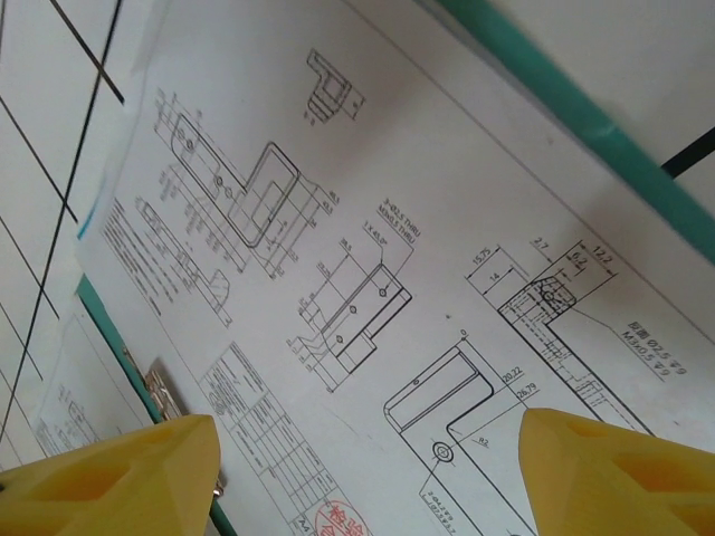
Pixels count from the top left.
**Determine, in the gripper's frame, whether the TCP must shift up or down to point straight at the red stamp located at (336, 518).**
Go down.

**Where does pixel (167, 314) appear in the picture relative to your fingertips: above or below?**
In the picture, pixel (167, 314) is above the fingertips.

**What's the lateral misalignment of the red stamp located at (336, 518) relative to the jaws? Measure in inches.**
Roughly 0.4 in to the left.

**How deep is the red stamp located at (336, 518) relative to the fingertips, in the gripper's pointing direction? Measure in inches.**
Roughly 2.3 in ahead of the tips.

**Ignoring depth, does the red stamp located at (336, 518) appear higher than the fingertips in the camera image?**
No.

